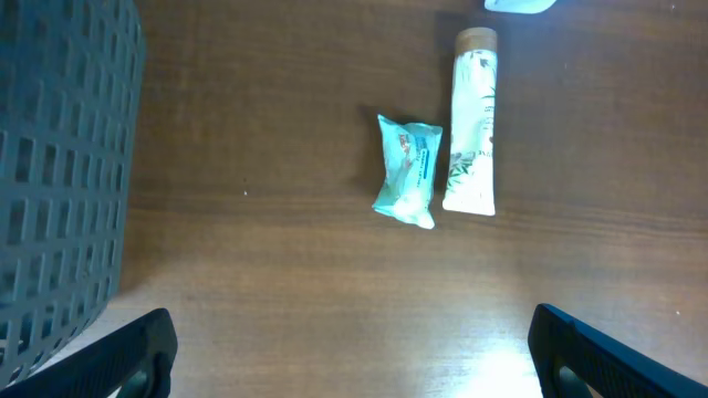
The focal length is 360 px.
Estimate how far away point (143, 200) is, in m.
0.399
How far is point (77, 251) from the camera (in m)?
0.289
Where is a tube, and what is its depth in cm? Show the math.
Position in the image: (470, 176)
Opposite edges: (469, 212), (470, 29)
Apparent size = sqrt((470 - 469)^2 + (212 - 29)^2) = 183 px
Real size: about 22.2 cm
Distance = focal length * real size / apparent size = 360 * 22.2 / 183 = 43.7 cm
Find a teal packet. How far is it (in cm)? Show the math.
Position in the image: (412, 139)
Opposite edges: (402, 220), (410, 122)
Apparent size = sqrt((410 - 402)^2 + (220 - 122)^2) = 98 px
Real size: about 11.4 cm
Distance = focal length * real size / apparent size = 360 * 11.4 / 98 = 41.9 cm
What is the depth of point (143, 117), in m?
0.403
